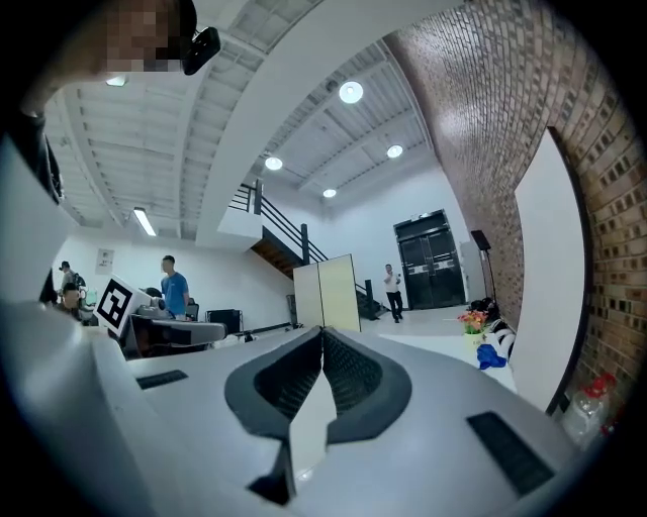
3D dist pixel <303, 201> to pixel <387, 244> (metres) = 4.14
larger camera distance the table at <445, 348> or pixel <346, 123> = pixel <346, 123>
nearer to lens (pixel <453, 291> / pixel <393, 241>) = pixel <453, 291>
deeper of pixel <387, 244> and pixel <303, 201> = pixel <303, 201>
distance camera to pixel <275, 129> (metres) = 1.07
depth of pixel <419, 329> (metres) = 2.96
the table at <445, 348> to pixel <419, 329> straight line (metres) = 3.07
